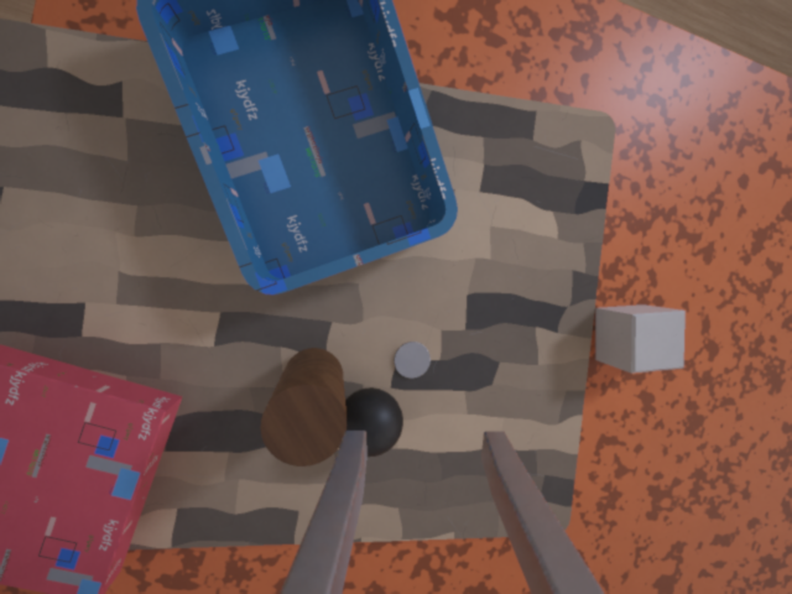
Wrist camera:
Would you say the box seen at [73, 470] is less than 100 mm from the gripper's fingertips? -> No
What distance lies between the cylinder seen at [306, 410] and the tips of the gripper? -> 68 mm
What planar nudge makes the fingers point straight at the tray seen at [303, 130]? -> 63 mm to the left, then 100 mm up
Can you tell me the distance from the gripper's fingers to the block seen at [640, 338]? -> 186 mm
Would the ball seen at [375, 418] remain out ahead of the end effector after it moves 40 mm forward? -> Yes
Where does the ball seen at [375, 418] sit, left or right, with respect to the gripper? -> Left
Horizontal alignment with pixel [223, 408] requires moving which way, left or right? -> Left
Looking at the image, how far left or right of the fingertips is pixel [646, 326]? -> 146 mm to the right
